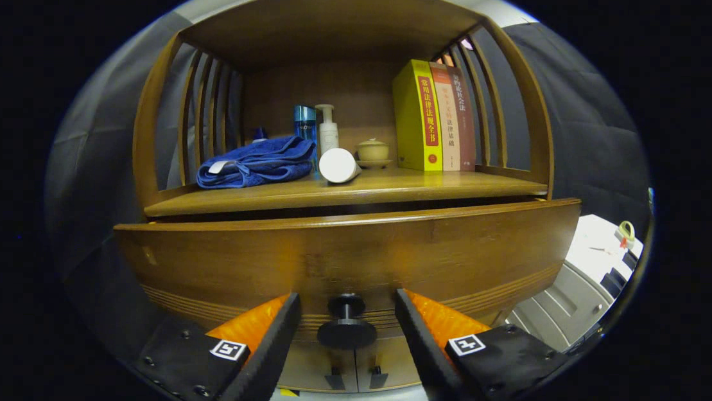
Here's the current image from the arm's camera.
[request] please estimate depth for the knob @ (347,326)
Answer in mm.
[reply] That's 110 millimeters.
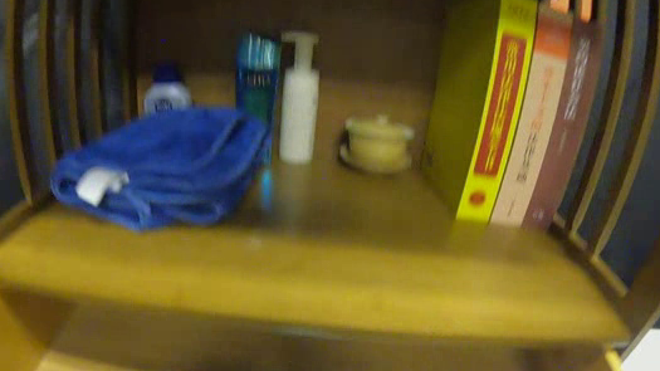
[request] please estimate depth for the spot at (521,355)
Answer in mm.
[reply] That's 367 millimeters.
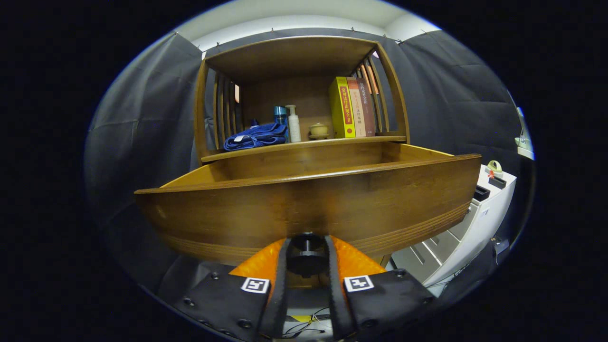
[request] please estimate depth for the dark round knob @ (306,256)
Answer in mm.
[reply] That's 103 millimeters.
